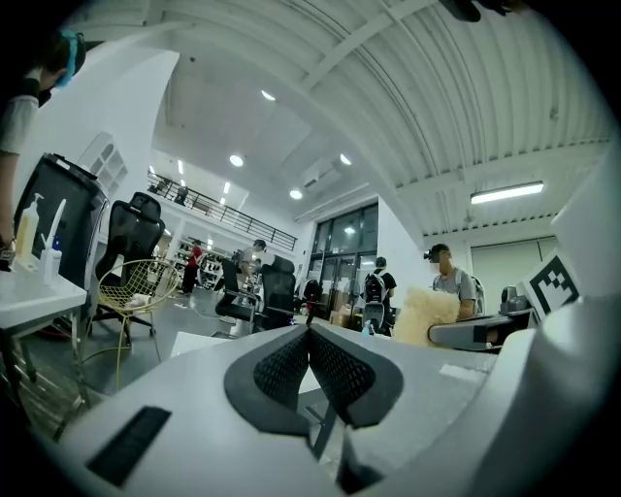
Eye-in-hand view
Input: How far away does the surface at (x=288, y=312) sit from the point where this was shot, in meters? Digits only.
Output: 1.03
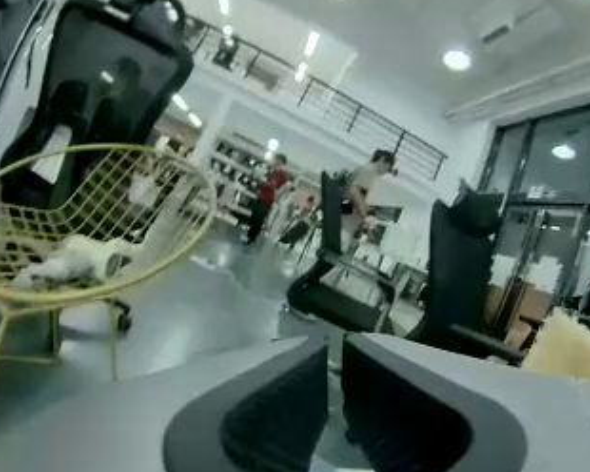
Input: How far away does the surface at (x=313, y=305) sit from the point where this was shot, in meters? Digits only.
Output: 1.16
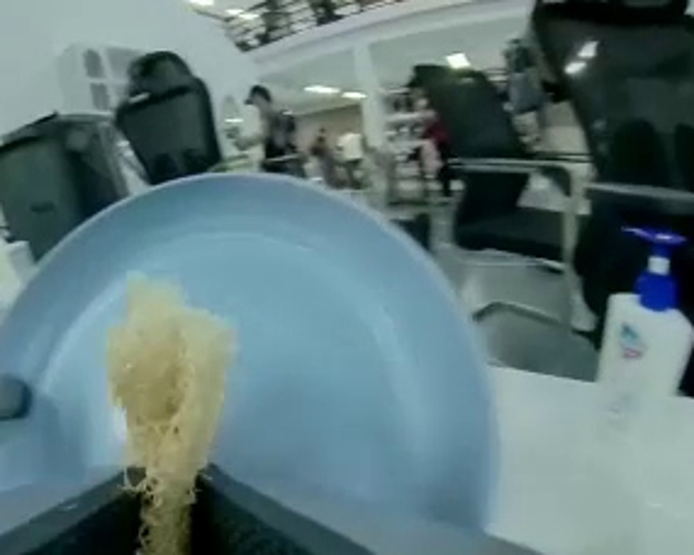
Input: How far away does the surface at (x=463, y=108) sit from the point where this was shot, in meters? Digits only.
Output: 1.23
